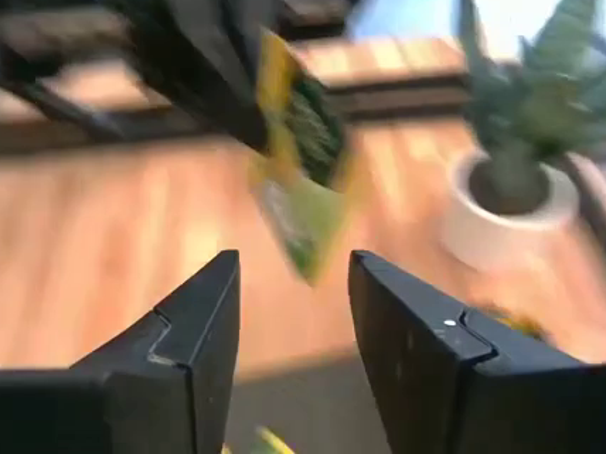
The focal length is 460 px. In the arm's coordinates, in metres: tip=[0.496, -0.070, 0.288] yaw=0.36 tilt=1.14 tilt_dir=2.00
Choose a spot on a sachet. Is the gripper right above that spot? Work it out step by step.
Sachet: pixel (296, 157)
Going straight down, the gripper lands: below the picture
Offset right in the picture: about 0.000 m
Offset up in the picture: about 0.061 m
Picture right, in the arm's axes = (cos(yaw), sin(yaw)) = (cos(0.36), sin(0.36)) = (0.936, 0.352)
Picture up, in the arm's axes = (-sin(yaw), cos(yaw)) = (-0.352, 0.936)
Move = offset right * picture right + offset up * picture up = 0.000 * (0.936, 0.352) + 0.061 * (-0.352, 0.936) = (-0.021, 0.057) m
Goal = tip + move = (0.496, -0.070) + (-0.021, 0.057) = (0.475, -0.013) m
Distance to move = sqrt((-0.021)^2 + 0.057^2) = 0.061 m
Lined up (within 0.02 m)? 0.061 >= 0.02, so no
